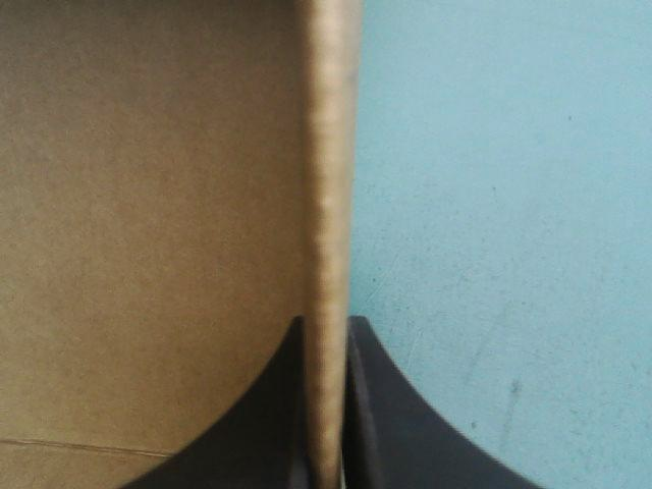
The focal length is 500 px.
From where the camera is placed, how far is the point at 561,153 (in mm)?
396

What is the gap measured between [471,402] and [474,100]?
9.23 inches

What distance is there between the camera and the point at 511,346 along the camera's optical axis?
353mm

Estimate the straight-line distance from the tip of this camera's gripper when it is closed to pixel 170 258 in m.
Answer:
0.077

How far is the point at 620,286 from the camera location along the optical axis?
0.362m

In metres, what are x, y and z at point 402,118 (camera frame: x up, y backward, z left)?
(0.084, -0.413, -0.064)

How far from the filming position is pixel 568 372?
346 mm

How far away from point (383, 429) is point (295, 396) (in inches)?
0.66

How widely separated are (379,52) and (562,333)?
0.265m

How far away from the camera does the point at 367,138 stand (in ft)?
1.344

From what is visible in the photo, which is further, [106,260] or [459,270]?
[459,270]

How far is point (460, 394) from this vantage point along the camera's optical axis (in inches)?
13.60

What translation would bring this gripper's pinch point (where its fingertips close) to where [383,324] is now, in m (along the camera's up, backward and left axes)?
(-0.043, -0.241, -0.041)

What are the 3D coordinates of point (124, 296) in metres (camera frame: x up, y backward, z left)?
(-0.027, -0.179, 0.071)

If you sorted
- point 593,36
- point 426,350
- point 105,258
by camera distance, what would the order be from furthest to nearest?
point 593,36 → point 426,350 → point 105,258

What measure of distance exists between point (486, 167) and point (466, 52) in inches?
4.19

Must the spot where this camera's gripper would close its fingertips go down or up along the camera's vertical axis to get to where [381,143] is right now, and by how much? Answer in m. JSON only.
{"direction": "up", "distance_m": 0.095}

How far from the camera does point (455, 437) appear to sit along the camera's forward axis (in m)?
0.072

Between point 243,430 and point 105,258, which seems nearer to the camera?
point 243,430

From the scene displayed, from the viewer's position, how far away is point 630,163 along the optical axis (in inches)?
15.36

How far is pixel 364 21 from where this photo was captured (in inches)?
17.45

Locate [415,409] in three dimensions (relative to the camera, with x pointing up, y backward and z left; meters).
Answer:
(-0.030, -0.081, -0.015)

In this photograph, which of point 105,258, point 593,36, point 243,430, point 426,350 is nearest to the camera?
point 243,430

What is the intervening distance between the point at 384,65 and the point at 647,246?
0.804 feet

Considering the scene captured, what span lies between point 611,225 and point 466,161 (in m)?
0.115

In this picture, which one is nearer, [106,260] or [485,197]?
[106,260]

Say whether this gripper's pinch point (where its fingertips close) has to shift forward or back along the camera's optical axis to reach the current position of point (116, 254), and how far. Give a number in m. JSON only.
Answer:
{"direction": "forward", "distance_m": 0.053}
